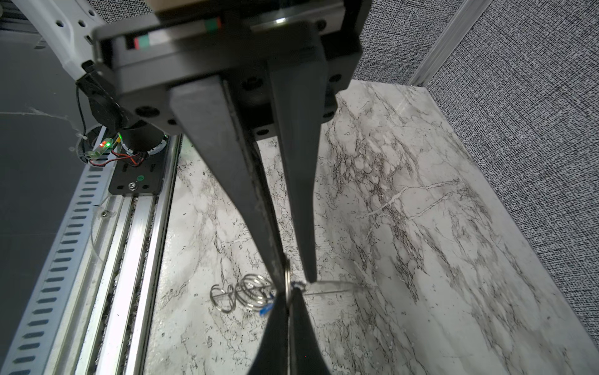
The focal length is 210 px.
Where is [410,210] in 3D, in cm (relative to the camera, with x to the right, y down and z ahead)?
(24.4, 5.8, 42.6)

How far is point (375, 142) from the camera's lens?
508mm

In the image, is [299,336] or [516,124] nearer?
[299,336]

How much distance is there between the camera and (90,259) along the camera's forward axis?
28.1cm

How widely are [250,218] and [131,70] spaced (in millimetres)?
60

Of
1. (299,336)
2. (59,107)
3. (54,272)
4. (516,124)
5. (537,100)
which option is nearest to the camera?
(299,336)

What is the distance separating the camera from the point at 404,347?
301mm

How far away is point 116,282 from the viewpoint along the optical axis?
27.8 cm

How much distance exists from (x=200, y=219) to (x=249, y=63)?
1.025 feet

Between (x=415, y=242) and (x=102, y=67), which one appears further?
(x=415, y=242)

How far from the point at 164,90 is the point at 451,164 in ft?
2.074

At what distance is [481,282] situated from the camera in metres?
0.376

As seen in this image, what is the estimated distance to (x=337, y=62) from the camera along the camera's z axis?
0.301ft

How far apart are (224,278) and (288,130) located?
0.289m

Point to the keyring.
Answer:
(287, 279)

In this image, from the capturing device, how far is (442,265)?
378 millimetres

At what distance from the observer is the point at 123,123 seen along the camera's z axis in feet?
0.944

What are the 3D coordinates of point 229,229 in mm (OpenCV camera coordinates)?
(-99, 75, 337)
